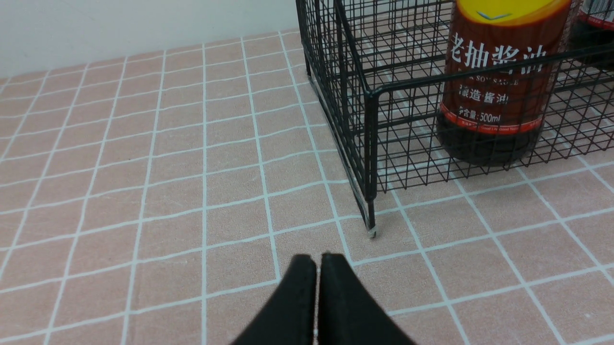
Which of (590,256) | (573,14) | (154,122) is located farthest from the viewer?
(154,122)

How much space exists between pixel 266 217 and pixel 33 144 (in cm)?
28.1

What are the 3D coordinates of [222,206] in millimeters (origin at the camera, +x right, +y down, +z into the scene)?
(-73, 24, 364)

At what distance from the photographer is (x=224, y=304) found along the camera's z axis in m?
0.29

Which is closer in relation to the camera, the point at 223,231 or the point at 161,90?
the point at 223,231

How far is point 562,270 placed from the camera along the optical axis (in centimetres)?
28.7

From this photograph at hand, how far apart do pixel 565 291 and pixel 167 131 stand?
1.233 feet

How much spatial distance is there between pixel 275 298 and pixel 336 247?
0.766 feet

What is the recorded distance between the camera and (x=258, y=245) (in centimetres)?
32.9

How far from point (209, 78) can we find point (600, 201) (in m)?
0.41

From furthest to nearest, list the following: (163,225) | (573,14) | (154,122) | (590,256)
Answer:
(154,122), (163,225), (590,256), (573,14)

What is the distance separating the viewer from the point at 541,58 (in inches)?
9.85

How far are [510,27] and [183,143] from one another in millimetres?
307

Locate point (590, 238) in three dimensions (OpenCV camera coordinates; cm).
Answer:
(19.6, 4.2, 30.4)

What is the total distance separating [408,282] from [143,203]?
0.23m

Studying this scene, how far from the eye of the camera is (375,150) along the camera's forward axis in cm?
27.2

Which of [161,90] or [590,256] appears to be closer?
[590,256]

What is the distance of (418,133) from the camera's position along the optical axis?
1.317ft

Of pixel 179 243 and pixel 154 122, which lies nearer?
pixel 179 243

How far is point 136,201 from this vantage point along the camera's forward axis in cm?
37.9

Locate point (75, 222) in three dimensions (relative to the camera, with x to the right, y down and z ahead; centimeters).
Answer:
(-19.7, 3.8, 36.6)

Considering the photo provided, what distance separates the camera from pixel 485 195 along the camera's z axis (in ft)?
1.12

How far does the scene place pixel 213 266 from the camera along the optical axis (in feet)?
1.05
